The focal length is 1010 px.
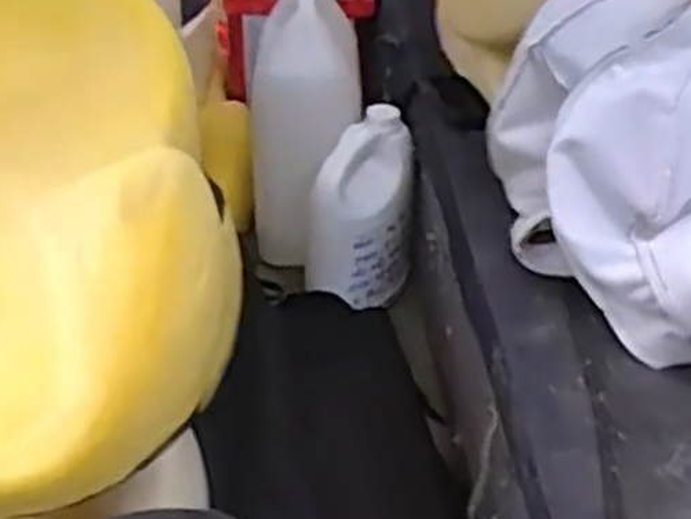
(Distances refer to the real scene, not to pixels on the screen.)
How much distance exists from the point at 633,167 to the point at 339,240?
1.669 ft

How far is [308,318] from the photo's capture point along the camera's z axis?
4.197 ft

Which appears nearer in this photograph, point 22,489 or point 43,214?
point 22,489

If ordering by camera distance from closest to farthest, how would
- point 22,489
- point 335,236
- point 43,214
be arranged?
point 22,489
point 43,214
point 335,236

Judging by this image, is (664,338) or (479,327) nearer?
(664,338)

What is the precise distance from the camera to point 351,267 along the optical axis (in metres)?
1.368

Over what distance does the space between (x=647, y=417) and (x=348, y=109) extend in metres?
0.719

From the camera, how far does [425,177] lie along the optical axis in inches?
49.24

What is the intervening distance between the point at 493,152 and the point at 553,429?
0.365 m

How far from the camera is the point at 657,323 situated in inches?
35.05

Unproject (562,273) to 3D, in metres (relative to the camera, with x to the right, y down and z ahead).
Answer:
(0.224, 0.015, 1.030)

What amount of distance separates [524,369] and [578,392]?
7.0 cm

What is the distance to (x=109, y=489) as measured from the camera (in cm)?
79.8

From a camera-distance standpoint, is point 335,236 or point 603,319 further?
point 335,236

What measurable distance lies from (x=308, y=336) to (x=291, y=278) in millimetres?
324

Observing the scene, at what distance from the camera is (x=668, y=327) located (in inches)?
34.99

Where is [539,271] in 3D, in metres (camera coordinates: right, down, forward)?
(0.203, 0.012, 1.039)

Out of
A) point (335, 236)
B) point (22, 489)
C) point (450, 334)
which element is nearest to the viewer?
point (22, 489)

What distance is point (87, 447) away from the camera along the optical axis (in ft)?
2.534

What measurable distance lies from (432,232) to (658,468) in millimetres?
529

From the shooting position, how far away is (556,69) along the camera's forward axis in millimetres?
1019

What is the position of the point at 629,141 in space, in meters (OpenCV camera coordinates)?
(0.270, -0.112, 0.940)

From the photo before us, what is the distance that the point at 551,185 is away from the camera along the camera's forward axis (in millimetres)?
993
